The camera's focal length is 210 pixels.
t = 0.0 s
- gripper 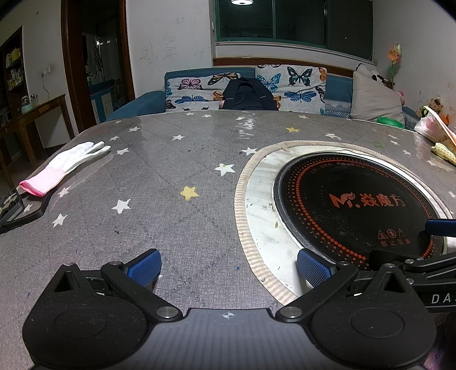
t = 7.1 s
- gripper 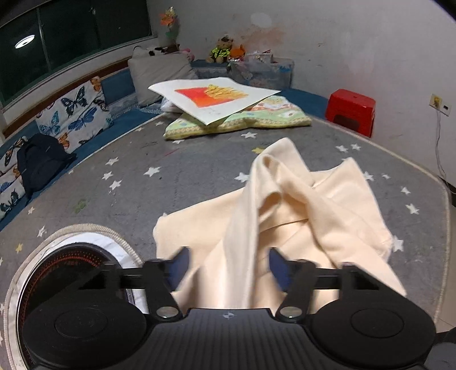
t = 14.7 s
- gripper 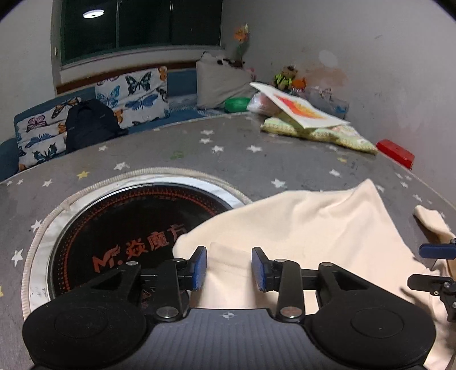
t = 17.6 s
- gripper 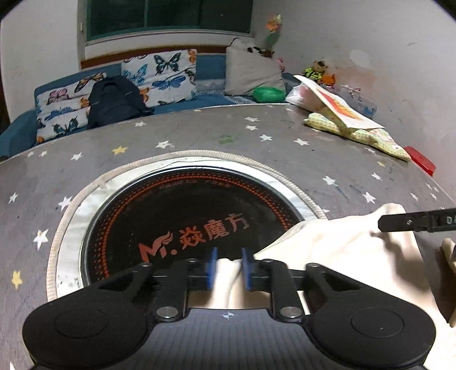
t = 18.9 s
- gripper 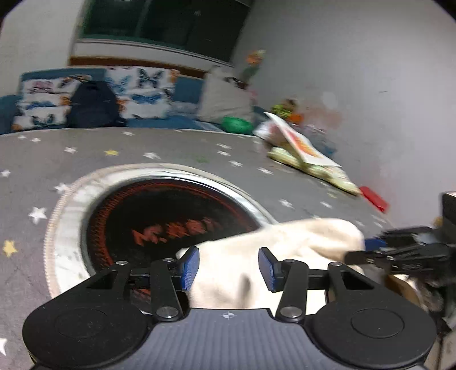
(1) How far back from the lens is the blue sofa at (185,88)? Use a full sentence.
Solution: The z-distance from the camera to the blue sofa at (185,88) is 1.68 m.
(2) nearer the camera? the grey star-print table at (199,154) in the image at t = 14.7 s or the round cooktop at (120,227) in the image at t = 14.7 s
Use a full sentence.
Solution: Looking at the grey star-print table at (199,154) in the image at t = 14.7 s and the round cooktop at (120,227) in the image at t = 14.7 s, the camera sits closer to the round cooktop.
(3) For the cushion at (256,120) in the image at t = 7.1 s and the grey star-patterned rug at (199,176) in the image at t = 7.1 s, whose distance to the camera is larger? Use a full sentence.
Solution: Looking at the cushion at (256,120) in the image at t = 7.1 s and the grey star-patterned rug at (199,176) in the image at t = 7.1 s, the one further back is the cushion.
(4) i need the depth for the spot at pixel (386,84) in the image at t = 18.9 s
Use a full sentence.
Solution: From the lens, the spot at pixel (386,84) in the image at t = 18.9 s is about 1.16 m away.
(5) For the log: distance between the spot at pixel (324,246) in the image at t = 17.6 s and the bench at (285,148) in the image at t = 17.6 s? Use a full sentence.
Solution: As the crow flies, the spot at pixel (324,246) in the image at t = 17.6 s to the bench at (285,148) in the image at t = 17.6 s is 0.21 m.
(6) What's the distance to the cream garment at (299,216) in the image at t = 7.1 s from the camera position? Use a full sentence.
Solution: The camera sees the cream garment at (299,216) in the image at t = 7.1 s at a depth of 0.21 m.
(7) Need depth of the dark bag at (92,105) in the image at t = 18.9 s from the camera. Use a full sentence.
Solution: The dark bag at (92,105) in the image at t = 18.9 s is at a depth of 1.03 m.
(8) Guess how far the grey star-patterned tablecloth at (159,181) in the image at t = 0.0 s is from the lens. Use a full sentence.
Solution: In camera coordinates, the grey star-patterned tablecloth at (159,181) in the image at t = 0.0 s has a depth of 0.24 m.
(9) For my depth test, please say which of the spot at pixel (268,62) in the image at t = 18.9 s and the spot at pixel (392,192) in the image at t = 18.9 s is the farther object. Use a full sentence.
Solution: Of the pair the spot at pixel (268,62) in the image at t = 18.9 s and the spot at pixel (392,192) in the image at t = 18.9 s, the one farther out is the spot at pixel (268,62) in the image at t = 18.9 s.
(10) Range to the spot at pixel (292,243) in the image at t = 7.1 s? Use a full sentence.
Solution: The spot at pixel (292,243) in the image at t = 7.1 s lies at roughly 0.20 m from the camera.
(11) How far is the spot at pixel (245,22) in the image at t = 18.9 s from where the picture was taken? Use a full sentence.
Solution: The distance between the camera and the spot at pixel (245,22) in the image at t = 18.9 s comes out to 2.19 m.
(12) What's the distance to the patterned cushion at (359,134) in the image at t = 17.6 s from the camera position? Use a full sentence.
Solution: In camera coordinates, the patterned cushion at (359,134) in the image at t = 17.6 s has a depth of 0.40 m.
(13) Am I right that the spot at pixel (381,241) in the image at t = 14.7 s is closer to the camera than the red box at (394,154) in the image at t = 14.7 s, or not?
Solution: Yes.
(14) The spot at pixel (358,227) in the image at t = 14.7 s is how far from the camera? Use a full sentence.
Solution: As far as I can tell, the spot at pixel (358,227) in the image at t = 14.7 s is 0.22 m from the camera.
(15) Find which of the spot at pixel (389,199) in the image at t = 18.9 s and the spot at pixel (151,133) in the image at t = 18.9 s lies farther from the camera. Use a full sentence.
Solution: Of the spot at pixel (389,199) in the image at t = 18.9 s and the spot at pixel (151,133) in the image at t = 18.9 s, the one with the larger depth is the spot at pixel (389,199) in the image at t = 18.9 s.
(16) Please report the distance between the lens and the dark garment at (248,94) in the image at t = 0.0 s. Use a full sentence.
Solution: The z-distance from the camera to the dark garment at (248,94) in the image at t = 0.0 s is 1.31 m.
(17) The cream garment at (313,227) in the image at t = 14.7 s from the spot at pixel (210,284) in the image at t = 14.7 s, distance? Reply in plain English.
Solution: Straight-line distance, the cream garment at (313,227) in the image at t = 14.7 s to the spot at pixel (210,284) in the image at t = 14.7 s: 0.13 m.
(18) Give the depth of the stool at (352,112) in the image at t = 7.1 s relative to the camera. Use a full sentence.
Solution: The estimated depth of the stool at (352,112) in the image at t = 7.1 s from the camera is 0.98 m.
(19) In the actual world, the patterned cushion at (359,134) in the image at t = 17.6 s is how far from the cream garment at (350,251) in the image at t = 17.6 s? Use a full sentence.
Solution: The Euclidean distance from the patterned cushion at (359,134) in the image at t = 17.6 s to the cream garment at (350,251) in the image at t = 17.6 s measures 0.35 m.
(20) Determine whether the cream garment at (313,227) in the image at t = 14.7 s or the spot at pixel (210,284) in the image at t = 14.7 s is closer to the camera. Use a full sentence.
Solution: Of the cream garment at (313,227) in the image at t = 14.7 s and the spot at pixel (210,284) in the image at t = 14.7 s, the shallower in depth is the spot at pixel (210,284) in the image at t = 14.7 s.
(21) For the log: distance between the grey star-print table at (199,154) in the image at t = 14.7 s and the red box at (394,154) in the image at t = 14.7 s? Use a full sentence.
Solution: The grey star-print table at (199,154) in the image at t = 14.7 s and the red box at (394,154) in the image at t = 14.7 s are 1.23 m apart.
